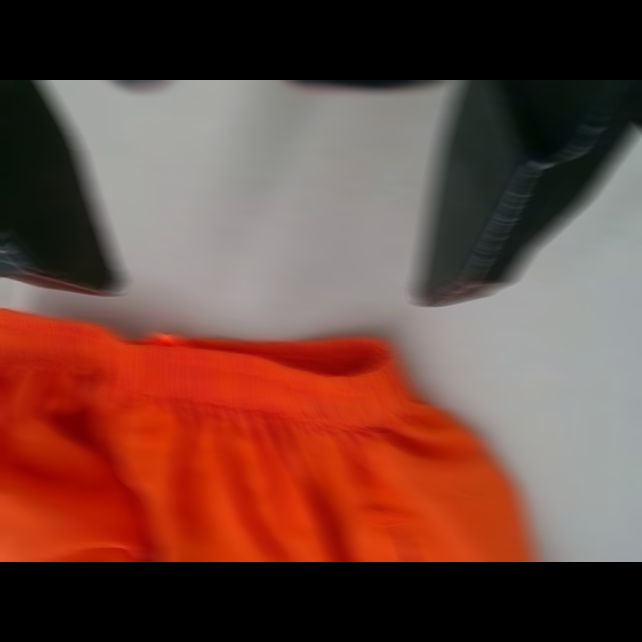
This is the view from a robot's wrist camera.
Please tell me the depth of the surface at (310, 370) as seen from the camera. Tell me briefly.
Around 168 mm.

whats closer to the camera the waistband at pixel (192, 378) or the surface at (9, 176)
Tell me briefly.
Looks like the surface at (9, 176).

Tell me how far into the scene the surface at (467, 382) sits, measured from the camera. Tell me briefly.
About 177 mm from the camera.

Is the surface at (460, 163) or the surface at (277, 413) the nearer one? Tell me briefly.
The surface at (460, 163), it seems.

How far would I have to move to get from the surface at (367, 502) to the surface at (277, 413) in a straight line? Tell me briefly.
About 45 mm, straight-line.

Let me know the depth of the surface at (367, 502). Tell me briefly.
Roughly 170 mm.

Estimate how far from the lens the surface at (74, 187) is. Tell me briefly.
Looks like 81 mm.

